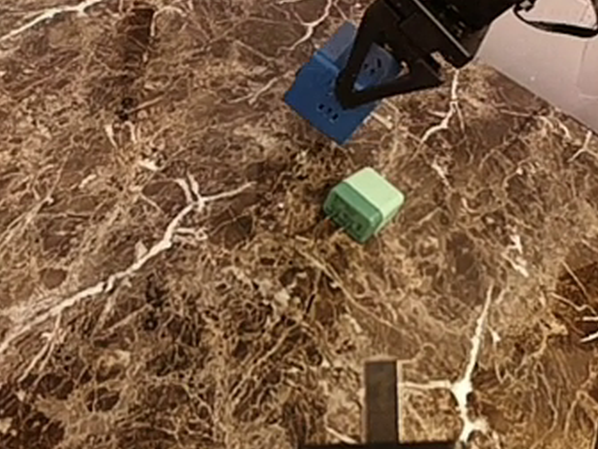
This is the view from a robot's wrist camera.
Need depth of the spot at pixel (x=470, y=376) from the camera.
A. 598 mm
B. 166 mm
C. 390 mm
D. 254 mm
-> C
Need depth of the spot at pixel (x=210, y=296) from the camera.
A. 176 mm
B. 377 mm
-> B
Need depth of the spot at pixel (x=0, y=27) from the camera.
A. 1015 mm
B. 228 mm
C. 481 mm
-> C
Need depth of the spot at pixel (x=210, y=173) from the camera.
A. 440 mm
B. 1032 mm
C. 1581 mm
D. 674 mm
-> A
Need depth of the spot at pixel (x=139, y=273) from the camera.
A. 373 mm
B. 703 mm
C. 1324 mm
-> A
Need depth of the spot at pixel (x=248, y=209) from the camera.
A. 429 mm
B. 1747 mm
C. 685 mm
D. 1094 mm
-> A
